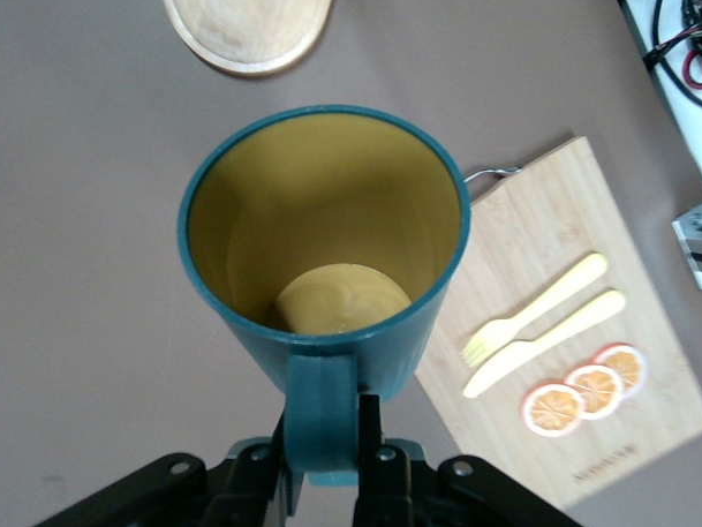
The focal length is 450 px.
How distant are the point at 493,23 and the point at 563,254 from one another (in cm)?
21.6

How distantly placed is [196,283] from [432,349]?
330 millimetres

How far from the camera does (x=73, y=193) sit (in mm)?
396

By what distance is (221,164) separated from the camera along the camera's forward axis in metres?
0.142

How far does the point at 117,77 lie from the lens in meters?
0.384

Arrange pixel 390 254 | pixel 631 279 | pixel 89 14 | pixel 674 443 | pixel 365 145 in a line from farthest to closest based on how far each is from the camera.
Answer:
pixel 674 443 > pixel 631 279 > pixel 89 14 > pixel 390 254 > pixel 365 145

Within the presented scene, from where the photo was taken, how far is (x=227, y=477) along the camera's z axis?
113 millimetres

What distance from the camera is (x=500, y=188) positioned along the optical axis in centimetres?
39.6

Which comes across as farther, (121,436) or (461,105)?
(121,436)

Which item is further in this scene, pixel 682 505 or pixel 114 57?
pixel 682 505

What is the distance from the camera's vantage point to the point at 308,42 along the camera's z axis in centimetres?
37.6

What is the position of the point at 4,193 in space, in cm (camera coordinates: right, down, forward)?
(-30.2, -6.1, 39.4)

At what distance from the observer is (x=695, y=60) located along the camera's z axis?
1.340 ft

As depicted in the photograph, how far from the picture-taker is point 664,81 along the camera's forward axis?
0.414 metres

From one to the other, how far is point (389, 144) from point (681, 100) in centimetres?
41.6

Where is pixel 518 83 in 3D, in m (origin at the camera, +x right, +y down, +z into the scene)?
(0.151, -0.162, 0.400)

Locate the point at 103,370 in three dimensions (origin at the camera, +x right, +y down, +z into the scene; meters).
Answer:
(-0.233, 0.101, 0.422)

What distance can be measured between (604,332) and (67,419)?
52.2 centimetres

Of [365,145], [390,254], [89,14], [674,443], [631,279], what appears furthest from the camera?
[674,443]

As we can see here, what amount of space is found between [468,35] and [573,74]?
0.103m

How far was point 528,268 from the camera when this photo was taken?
40.9cm

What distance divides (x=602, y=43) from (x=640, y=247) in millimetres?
193

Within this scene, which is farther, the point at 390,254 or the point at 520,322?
the point at 520,322
